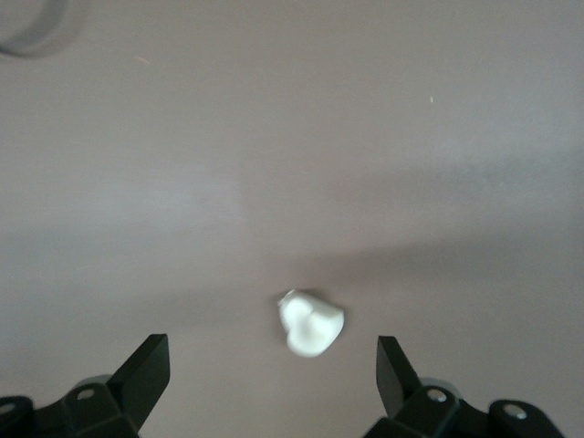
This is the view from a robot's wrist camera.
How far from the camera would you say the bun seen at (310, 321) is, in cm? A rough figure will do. 32 centimetres
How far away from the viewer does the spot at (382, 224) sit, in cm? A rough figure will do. 34 centimetres
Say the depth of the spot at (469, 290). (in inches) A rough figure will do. 13 inches
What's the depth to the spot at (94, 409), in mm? 97 millimetres
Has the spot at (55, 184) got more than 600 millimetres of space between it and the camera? no
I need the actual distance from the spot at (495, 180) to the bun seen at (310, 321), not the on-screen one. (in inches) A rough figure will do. 9 inches
